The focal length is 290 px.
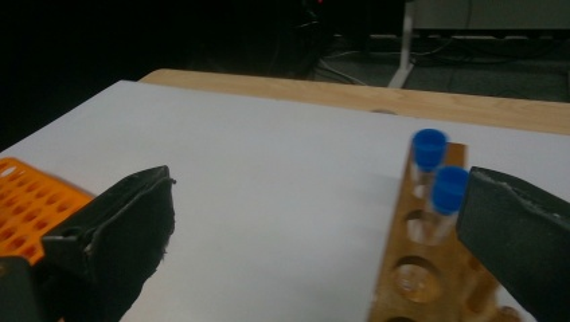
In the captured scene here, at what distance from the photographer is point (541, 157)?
280 millimetres

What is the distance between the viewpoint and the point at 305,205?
28.8cm

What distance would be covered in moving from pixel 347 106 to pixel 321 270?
272mm

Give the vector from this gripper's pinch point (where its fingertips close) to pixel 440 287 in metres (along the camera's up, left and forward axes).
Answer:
(-0.051, -0.061, 0.019)

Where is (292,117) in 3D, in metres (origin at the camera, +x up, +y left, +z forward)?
(0.060, -0.011, 0.408)

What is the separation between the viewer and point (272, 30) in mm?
1498

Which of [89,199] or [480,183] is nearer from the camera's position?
[480,183]

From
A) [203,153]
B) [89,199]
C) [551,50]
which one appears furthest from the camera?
[551,50]

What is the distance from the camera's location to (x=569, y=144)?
28.7 cm

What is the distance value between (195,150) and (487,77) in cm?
165.4

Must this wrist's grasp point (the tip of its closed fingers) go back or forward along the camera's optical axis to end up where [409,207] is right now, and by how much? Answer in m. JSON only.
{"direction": "forward", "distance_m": 0.051}

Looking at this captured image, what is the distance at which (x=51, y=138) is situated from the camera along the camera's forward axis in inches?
19.26

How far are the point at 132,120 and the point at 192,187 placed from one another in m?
0.232

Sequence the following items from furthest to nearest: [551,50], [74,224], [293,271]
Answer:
1. [551,50]
2. [293,271]
3. [74,224]

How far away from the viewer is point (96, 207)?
63 mm

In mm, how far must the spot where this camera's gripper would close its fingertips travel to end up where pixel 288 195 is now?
192

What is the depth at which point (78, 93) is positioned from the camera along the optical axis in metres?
1.014

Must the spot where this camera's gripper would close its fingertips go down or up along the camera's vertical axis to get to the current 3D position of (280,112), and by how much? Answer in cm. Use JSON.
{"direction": "up", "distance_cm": 7.7}

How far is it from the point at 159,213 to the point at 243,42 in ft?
5.345

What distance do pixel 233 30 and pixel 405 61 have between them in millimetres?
940

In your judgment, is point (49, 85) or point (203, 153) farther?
point (49, 85)

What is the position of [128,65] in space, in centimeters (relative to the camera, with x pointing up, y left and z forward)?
(39.8, 64.9, 120.7)

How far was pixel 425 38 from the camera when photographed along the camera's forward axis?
1.909m

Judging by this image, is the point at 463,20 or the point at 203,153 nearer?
the point at 203,153

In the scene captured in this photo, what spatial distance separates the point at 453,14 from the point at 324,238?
1.569 m

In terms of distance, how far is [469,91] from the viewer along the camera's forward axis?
4.669 ft

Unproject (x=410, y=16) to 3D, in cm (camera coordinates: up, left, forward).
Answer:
(71.7, -62.7, 144.3)
